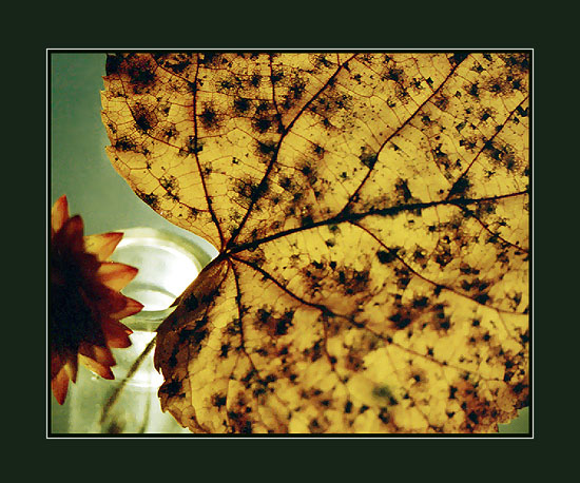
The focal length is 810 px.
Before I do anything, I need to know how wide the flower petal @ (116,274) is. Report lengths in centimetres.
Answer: 0.7 centimetres
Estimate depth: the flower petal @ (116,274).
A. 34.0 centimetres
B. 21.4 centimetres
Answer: B
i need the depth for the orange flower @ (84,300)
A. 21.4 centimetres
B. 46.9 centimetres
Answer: A
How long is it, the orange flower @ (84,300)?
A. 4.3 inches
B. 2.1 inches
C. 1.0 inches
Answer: B
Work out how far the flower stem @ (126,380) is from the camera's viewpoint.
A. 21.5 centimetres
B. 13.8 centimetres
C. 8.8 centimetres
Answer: A
